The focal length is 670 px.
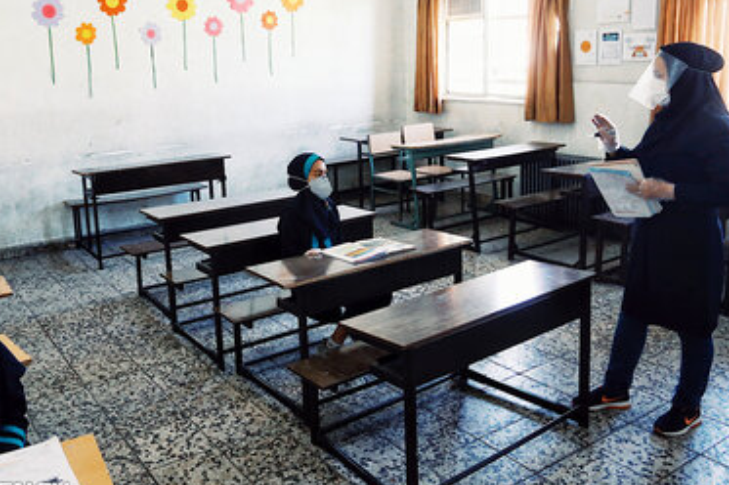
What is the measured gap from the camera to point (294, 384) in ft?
11.3

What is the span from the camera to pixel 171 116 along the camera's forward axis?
21.2ft

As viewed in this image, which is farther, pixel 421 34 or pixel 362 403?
pixel 421 34

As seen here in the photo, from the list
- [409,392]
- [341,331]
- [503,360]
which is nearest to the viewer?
[409,392]

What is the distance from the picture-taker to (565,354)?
3.75m

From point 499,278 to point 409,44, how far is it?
567 cm

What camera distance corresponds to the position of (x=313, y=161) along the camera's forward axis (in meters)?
3.30

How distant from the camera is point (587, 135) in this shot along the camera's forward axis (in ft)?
20.7

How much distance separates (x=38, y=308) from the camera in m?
4.56

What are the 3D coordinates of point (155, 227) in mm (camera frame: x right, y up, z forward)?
(-2063, 146, 6507)

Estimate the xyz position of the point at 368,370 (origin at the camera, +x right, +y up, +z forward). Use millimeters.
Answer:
(9, -493, 2700)

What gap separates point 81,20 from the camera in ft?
18.8

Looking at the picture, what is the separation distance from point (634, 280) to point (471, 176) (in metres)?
2.91

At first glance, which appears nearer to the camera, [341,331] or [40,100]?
[341,331]

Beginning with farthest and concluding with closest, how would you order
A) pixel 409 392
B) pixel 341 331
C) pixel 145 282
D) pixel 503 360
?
pixel 145 282
pixel 503 360
pixel 341 331
pixel 409 392

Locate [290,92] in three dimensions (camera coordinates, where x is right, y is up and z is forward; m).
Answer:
(-0.82, 1.64, 7.22)

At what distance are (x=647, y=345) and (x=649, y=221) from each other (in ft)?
4.22

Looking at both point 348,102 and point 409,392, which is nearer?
point 409,392

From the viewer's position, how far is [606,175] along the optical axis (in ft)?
9.11

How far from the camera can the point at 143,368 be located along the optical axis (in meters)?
3.63

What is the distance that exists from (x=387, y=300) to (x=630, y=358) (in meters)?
1.13

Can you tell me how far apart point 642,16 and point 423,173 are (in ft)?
7.59

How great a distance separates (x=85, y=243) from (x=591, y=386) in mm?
4553
